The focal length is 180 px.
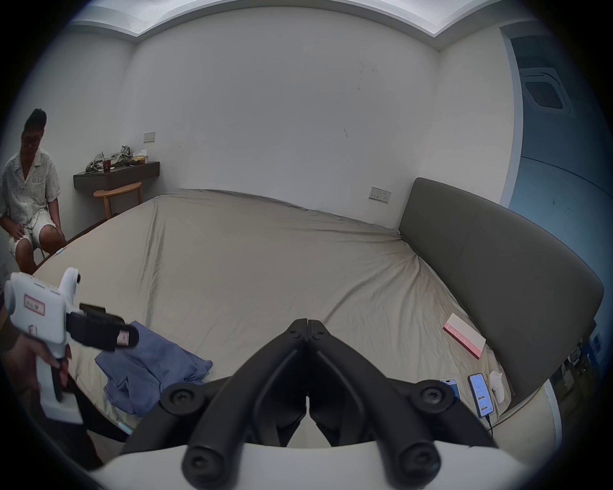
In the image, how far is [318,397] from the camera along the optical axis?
77 mm

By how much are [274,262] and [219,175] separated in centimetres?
107.8

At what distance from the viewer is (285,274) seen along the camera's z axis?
0.642 meters

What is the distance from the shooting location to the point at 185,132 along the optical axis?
1.131 m

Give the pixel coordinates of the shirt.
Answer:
[149,368]

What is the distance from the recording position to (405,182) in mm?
1308

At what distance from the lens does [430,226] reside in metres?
1.010

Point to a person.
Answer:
(29, 196)

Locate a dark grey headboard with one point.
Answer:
(491,265)

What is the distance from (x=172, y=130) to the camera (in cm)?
110.8

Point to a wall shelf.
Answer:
(117,175)

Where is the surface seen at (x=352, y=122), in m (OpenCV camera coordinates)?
(0.345, -0.909, 1.123)

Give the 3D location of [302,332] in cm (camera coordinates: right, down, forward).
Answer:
(-0.2, 4.8, 9.2)

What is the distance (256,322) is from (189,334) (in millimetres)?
178

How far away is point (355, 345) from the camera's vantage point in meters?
0.424

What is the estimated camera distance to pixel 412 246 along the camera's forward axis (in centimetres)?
117.7

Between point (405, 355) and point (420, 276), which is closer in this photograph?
point (405, 355)

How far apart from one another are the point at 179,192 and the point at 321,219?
1.183 metres

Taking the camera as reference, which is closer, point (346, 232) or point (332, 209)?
point (346, 232)

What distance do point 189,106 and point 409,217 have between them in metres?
2.057

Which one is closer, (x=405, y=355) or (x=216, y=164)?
(x=405, y=355)
